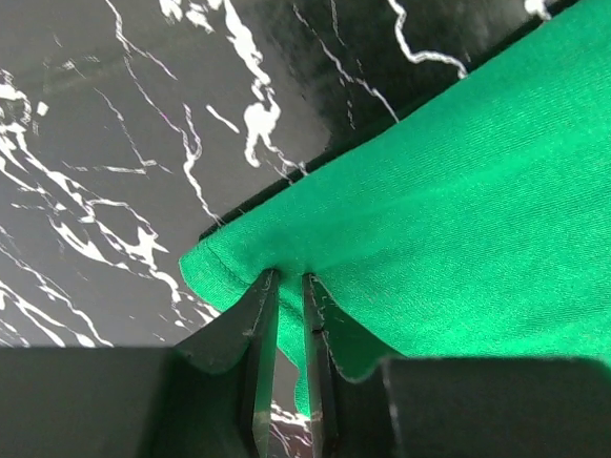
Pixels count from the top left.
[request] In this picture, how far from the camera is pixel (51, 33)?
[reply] About 126 millimeters.
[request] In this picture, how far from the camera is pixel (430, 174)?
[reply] About 111 millimeters.
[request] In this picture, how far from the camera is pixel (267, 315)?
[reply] About 102 millimeters.
